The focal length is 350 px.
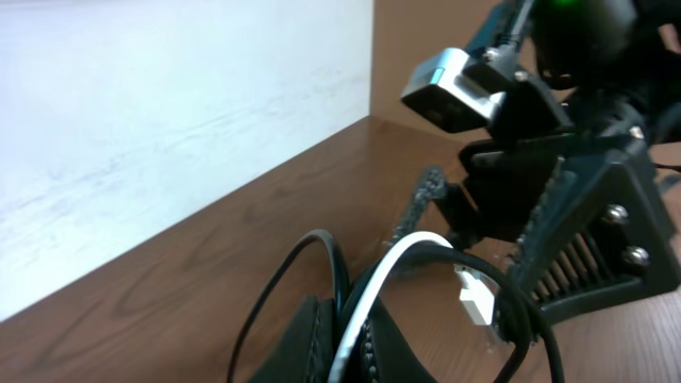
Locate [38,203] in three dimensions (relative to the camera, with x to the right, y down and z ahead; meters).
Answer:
(-0.383, 0.015, 0.431)

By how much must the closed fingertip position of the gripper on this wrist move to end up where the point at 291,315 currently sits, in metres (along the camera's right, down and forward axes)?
(-0.069, 0.132, 0.369)

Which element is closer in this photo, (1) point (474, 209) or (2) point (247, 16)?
(1) point (474, 209)

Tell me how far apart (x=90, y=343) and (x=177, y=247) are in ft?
0.579

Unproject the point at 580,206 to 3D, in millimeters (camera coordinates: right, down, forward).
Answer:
(91, 6, 130)

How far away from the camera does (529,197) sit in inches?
7.72

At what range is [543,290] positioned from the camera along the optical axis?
0.455ft

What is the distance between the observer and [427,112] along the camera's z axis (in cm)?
19.8

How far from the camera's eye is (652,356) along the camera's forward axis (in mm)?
431

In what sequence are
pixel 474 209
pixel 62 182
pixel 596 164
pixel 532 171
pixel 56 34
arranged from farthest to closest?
1. pixel 62 182
2. pixel 56 34
3. pixel 474 209
4. pixel 532 171
5. pixel 596 164

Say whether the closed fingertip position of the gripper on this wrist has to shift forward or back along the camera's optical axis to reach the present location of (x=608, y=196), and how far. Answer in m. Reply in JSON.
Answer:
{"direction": "forward", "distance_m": 0.034}

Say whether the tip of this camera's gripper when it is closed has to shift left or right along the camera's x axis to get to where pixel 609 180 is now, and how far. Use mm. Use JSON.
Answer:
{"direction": "right", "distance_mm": 101}

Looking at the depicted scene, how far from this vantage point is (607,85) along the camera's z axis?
20.7 centimetres

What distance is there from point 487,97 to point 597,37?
0.084 m

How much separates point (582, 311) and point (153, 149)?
0.565 metres

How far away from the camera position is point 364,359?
2.71 inches

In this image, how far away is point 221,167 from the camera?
2.143ft

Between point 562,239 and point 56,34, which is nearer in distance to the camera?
point 562,239

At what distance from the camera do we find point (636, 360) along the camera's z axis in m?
0.426

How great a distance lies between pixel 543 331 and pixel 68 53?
53.5cm

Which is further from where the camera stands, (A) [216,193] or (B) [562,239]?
(A) [216,193]

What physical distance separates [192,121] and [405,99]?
475 mm

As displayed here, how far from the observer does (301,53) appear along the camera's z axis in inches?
28.76

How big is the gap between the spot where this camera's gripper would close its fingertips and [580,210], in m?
0.102

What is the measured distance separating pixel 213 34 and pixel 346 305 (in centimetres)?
58.1

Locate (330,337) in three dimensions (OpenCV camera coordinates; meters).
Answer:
(-0.003, 0.033, 0.078)

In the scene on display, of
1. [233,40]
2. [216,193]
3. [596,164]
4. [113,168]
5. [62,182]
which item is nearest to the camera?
[596,164]
